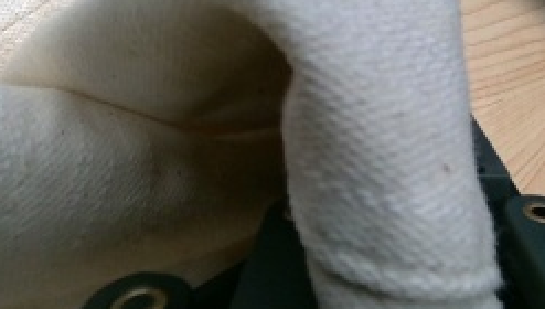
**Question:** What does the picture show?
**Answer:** It shows a close-up of folded, off-white woven fabric with dark gripper-like parts around it and a light wood-grained surface behind.

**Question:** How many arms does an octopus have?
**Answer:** Eight arms

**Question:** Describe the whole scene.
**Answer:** Thick, cream-coloured woven fabric fills most of the view, folded and curving around a shadowy hollow. Dark parts with metal-ringed holes, probably belonging to the gripper, show along the bottom and right. A light wood-grained surface is visible on the right.

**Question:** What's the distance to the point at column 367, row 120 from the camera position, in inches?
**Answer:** 2.2

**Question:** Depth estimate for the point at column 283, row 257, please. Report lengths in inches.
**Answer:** 2.9

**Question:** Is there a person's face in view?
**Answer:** No, there isn't.

